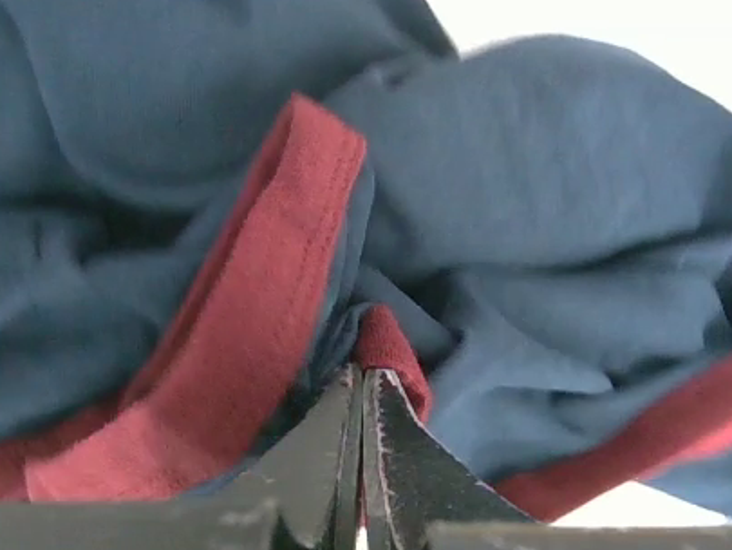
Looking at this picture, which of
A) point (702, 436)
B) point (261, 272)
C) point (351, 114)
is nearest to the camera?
point (261, 272)

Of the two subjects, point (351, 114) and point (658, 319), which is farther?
point (658, 319)

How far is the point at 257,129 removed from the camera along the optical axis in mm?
161

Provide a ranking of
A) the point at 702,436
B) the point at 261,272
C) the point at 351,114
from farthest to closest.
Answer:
1. the point at 702,436
2. the point at 351,114
3. the point at 261,272

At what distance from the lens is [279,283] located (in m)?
0.13

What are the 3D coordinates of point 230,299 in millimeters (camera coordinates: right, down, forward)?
(-25, 5, 132)

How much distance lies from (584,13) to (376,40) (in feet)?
0.36

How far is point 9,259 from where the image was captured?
16.9 cm

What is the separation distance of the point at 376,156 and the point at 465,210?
0.03 meters

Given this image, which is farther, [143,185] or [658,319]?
[658,319]

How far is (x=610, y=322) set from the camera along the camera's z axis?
0.19 metres

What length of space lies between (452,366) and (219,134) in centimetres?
7.3

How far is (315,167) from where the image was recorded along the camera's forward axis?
0.450 feet

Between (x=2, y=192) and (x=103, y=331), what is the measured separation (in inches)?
1.72

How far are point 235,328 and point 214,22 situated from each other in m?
0.07

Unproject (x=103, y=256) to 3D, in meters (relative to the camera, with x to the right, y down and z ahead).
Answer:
(-0.063, -0.005, 0.169)

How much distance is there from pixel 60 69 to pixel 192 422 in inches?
3.05

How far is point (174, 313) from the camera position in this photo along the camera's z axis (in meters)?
0.16

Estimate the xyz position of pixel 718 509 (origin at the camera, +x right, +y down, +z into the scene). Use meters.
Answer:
(0.126, 0.084, 0.250)

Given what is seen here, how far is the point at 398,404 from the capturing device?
0.386 ft

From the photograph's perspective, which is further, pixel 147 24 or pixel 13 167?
pixel 13 167

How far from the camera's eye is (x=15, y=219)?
0.17 meters

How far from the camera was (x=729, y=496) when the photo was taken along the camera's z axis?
0.24m
